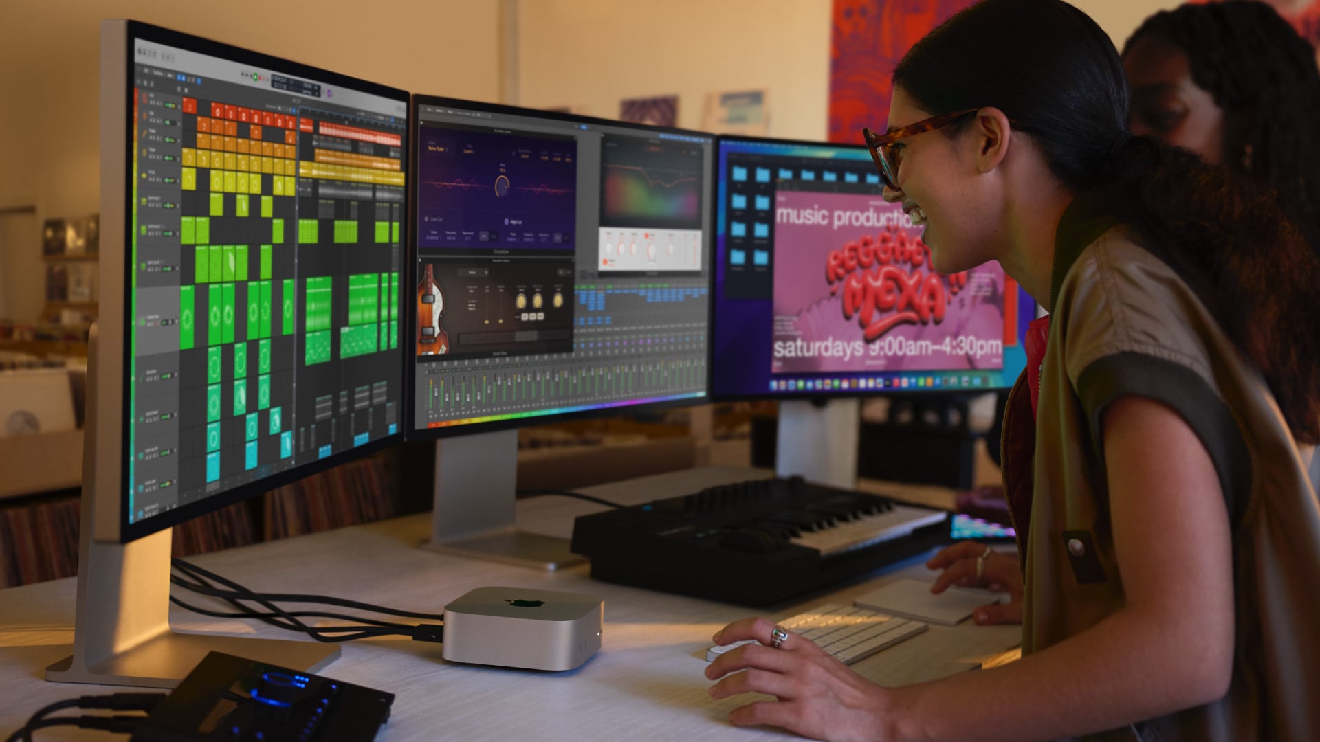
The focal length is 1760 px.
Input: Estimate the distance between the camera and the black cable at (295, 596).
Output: 1.60 meters
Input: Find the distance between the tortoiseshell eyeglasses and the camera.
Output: 1.46 meters
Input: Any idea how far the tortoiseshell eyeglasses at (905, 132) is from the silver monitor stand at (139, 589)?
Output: 0.73 meters
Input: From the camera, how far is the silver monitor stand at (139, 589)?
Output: 1.43 meters
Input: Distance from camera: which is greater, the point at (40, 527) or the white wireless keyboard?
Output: the point at (40, 527)
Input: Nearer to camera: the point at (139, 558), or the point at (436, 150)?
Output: the point at (139, 558)
